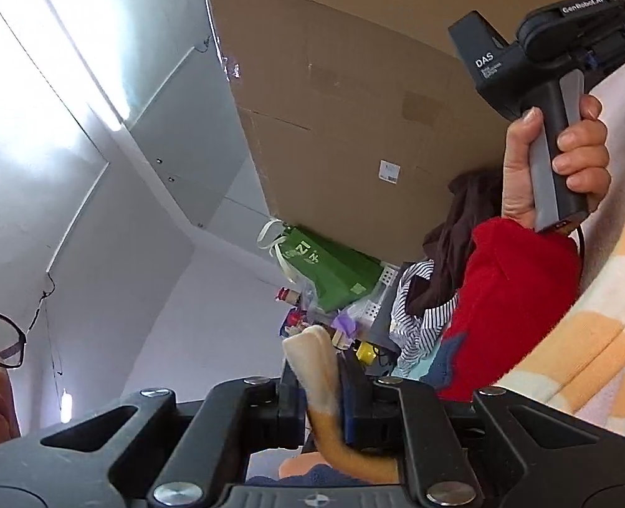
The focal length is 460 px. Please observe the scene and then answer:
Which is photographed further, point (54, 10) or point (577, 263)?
point (54, 10)

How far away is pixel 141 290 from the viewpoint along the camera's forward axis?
7.777ft

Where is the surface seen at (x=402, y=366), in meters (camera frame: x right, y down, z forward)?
(0.177, 0.223, 0.882)

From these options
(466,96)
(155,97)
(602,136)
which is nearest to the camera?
(602,136)

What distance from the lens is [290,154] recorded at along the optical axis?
1027 mm

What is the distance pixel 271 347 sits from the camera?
2629 mm

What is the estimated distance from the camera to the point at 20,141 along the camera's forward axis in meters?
1.183

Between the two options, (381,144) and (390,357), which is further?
(390,357)

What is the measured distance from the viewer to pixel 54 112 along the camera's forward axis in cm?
126.5

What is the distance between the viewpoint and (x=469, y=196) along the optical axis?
0.746m

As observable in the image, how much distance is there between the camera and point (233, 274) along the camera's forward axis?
8.973 feet

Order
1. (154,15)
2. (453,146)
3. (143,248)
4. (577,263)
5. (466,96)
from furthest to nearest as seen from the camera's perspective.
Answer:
(143,248) → (154,15) → (453,146) → (466,96) → (577,263)

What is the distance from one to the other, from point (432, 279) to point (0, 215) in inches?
50.74

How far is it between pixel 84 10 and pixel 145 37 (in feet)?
1.149

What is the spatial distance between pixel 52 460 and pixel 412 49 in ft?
2.052

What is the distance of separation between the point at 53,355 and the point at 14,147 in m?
1.032

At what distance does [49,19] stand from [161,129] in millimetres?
855

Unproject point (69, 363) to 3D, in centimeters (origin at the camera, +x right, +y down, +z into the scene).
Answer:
(-116.1, 52.9, 194.8)

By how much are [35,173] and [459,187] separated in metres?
1.288

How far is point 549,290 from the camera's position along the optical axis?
308 mm

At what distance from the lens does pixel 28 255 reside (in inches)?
56.65

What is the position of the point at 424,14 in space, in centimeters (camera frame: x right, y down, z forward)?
(13.0, -27.9, 47.8)

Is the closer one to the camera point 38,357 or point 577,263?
point 577,263
